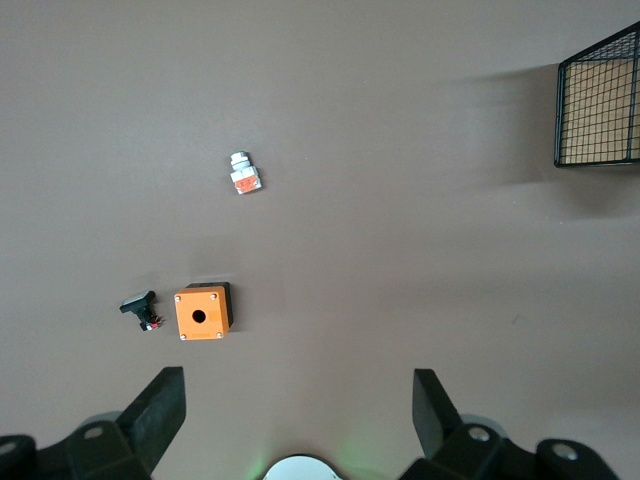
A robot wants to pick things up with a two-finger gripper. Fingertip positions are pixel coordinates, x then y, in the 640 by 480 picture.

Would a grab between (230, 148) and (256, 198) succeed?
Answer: Yes

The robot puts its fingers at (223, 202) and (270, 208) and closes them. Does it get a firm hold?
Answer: No

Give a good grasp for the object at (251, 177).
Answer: [[229, 178], [262, 165]]

